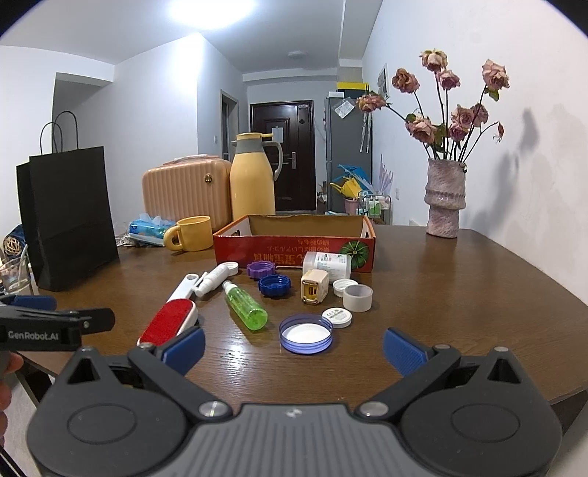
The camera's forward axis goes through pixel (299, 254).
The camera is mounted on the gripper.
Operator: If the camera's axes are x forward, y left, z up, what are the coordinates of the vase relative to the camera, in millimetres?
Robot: (710, -445, 192)
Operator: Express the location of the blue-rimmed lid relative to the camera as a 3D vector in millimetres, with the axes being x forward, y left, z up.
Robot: (341, -14, -88)
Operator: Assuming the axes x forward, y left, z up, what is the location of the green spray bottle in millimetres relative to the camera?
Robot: (364, 67, -57)
